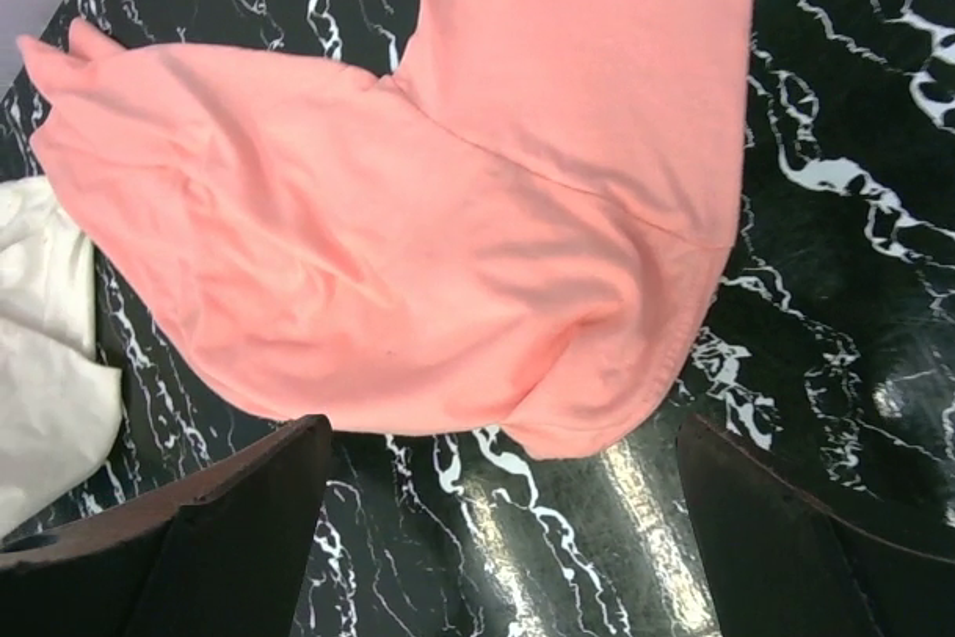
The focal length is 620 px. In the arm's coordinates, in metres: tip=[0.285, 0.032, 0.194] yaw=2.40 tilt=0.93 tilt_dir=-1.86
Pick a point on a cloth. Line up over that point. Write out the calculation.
Cloth: pixel (479, 236)
Where the gripper would land: (684, 370)
Offset right in the picture ≈ -0.105 m
Offset up in the picture ≈ 0.069 m
Picture right, in the arm's axes = (cos(yaw), sin(yaw)) = (cos(2.40), sin(2.40)) = (-0.737, 0.675)
Picture up, in the arm's axes = (-sin(yaw), cos(yaw)) = (-0.675, -0.737)
Move = offset right × picture right + offset up × picture up = -0.105 × (-0.737, 0.675) + 0.069 × (-0.675, -0.737) = (0.031, -0.122) m
Goal = tip + move = (0.285, 0.032) + (0.031, -0.122) = (0.316, -0.090) m
Length of the move = √(0.031² + (-0.122)²) = 0.126 m
Lined up before the move (within 0.02 m)? 0.126 ≥ 0.02, so no
